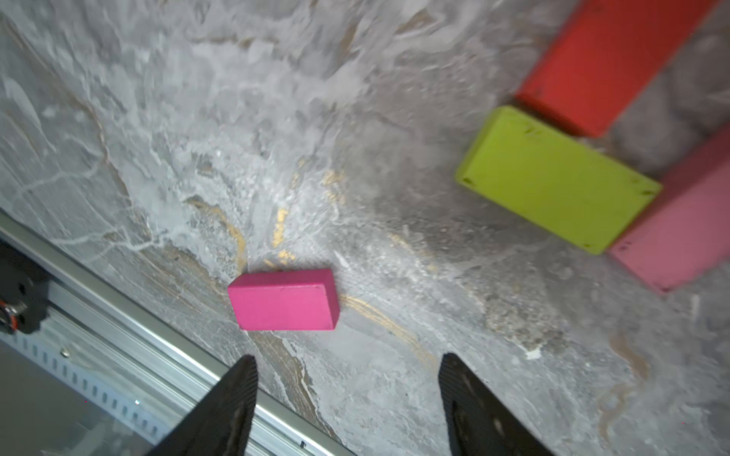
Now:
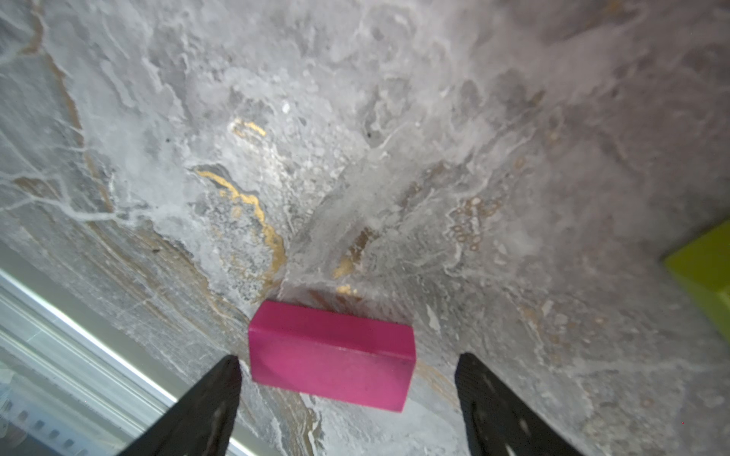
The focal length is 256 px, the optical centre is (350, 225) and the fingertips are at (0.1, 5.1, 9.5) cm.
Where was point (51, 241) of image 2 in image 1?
[124, 268]
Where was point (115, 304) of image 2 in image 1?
[162, 303]
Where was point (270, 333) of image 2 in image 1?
[239, 288]
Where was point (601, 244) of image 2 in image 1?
[413, 176]
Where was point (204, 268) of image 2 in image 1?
[204, 262]
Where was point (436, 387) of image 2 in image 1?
[367, 315]
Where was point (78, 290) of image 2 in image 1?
[141, 299]
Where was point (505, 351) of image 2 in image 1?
[398, 272]
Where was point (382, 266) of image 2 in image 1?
[298, 230]
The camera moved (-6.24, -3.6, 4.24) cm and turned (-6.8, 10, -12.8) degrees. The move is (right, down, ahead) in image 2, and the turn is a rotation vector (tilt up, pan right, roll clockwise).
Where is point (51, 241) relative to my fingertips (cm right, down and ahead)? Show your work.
In image 1: (124, 268)
Lens distortion: small
Without the rotation = (124, 268) rotated by (6.8, -10, 12.8) degrees = (28, 176)
Disparity in y = 176 - 241 = -65 px
Pixels from centre = 176 - 225 = -49 px
Depth = (focal length · move down - pixels from centre · move ahead) / disparity = (256 · (-3.6) - (-49) · 4.24) / (-65) = (-921.6 - (-207.76)) / (-65) = -713.84 / (-65) = 11.0 cm
Right of the camera = (x - centre x) · depth / focal length = (51 - 350) · 11.0 / 256 = -12.8 cm
Down from the camera = (y - centre y) · depth / focal length = (241 - 225) · 11.0 / 256 = 0.7 cm
From the fingertips = (right, down, depth) - fingertips = (-12.8, 0.7, 11.0) - (0.1, 5.1, 9.5) = (-12.9, -4.4, 1.5) cm
If I closed now, would that point be between the fingertips? no
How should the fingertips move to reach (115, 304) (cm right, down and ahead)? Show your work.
In image 1: (162, 303)
Lens distortion: small
Without the rotation = (162, 303) rotated by (6.8, -10, 12.8) degrees = (76, 226)
Disparity in y = 226 - 304 = -78 px
Pixels from centre = 226 - 225 = 1 px
Depth = (focal length · move down - pixels from centre · move ahead) / disparity = (256 · (-3.6) - 1 · 4.24) / (-78) = (-921.6 - 4.24) / (-78) = -925.84 / (-78) = 11.9 cm
Right of the camera ≈ -11.0 cm
Down from the camera ≈ 3.4 cm
From the fingertips = (right, down, depth) - fingertips = (-11.0, 3.4, 11.9) - (0.1, 5.1, 9.5) = (-11.1, -1.7, 2.4) cm
If I closed now, would that point be between the fingertips? no
